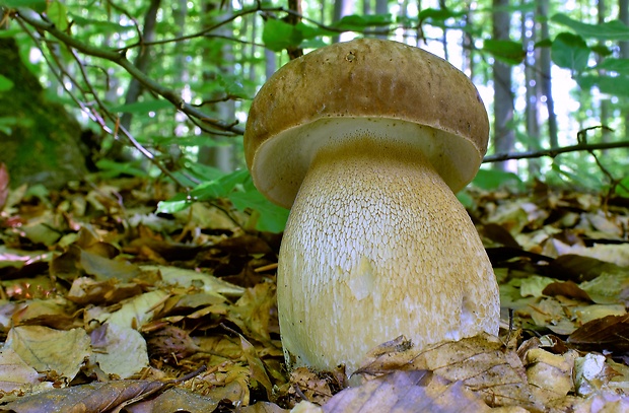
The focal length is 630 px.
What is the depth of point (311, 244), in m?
0.291
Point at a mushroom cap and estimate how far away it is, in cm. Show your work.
Position in the image: (368, 99)
Endpoints: (247, 122), (482, 101)
Span in pixels = sqrt((482 - 247)**2 + (122 - 101)**2) = 236 px
Physical span ~ 10.5 cm
Distance = focal length * physical span / span in pixels = 630 * 10.5 / 236 = 28.0 cm
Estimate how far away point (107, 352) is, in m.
0.298
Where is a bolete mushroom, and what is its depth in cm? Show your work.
Position in the image: (372, 200)
Endpoints: (357, 42), (385, 340)
Span in pixels = sqrt((385 - 357)**2 + (340 - 42)**2) = 299 px
Physical span ~ 13.5 cm
Distance = focal length * physical span / span in pixels = 630 * 13.5 / 299 = 28.4 cm
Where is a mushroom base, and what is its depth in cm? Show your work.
Position in the image: (378, 259)
Endpoints: (330, 368), (417, 151)
Span in pixels = sqrt((417 - 330)**2 + (368 - 151)**2) = 234 px
Physical span ~ 10.5 cm
Distance = focal length * physical span / span in pixels = 630 * 10.5 / 234 = 28.3 cm
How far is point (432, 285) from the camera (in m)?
0.273
